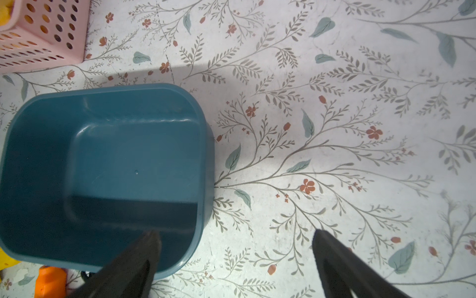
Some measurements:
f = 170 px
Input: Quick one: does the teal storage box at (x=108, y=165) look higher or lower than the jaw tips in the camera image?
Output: Higher
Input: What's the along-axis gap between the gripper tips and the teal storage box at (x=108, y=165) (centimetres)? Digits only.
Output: 13.9
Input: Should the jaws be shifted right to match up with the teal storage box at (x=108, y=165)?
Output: No
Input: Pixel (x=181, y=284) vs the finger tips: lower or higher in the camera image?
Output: Lower
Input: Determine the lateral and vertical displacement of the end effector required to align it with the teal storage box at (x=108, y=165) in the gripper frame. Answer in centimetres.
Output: left 18.7, then down 4.2
